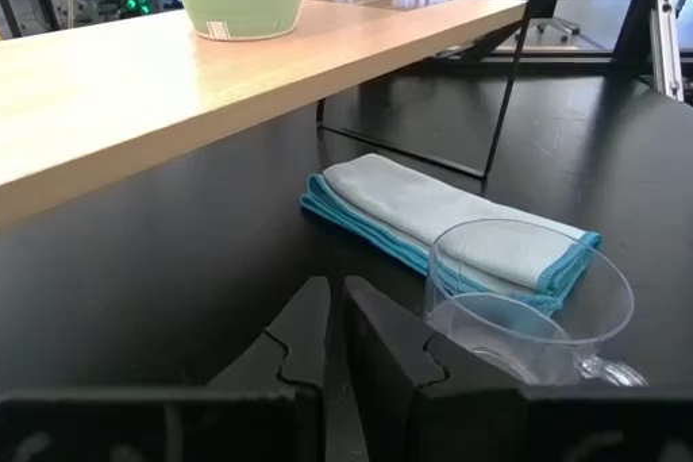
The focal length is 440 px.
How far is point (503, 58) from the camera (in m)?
0.69
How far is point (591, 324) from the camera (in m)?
0.25
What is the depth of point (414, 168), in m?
0.42
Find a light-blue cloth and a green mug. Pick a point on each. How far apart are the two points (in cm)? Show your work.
Light-blue cloth: at (322, 200), depth ≈ 35.8 cm
Green mug: at (241, 7), depth ≈ 23.3 cm
Offset in the image plane ≈ 10.9 cm
Depth offset = 35.8 − 23.3 = 12.5 cm
Straight-line distance = √(offset in the image plane² + depth offset²) = √(10.9² + 12.5²) = 16.6 cm
